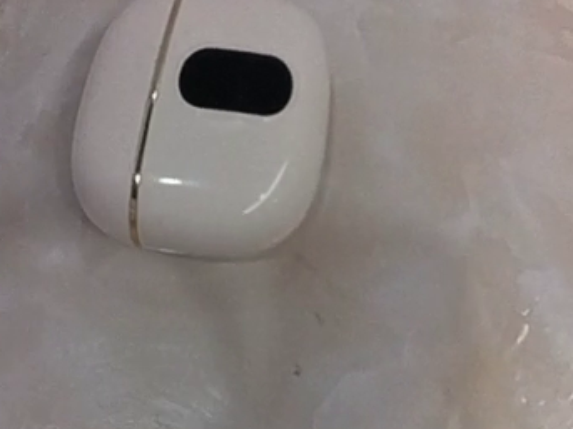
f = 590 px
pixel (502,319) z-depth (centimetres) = 11.0
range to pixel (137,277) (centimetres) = 10.9
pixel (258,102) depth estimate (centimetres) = 9.6
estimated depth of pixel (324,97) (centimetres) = 10.3
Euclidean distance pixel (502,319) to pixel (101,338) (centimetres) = 7.7
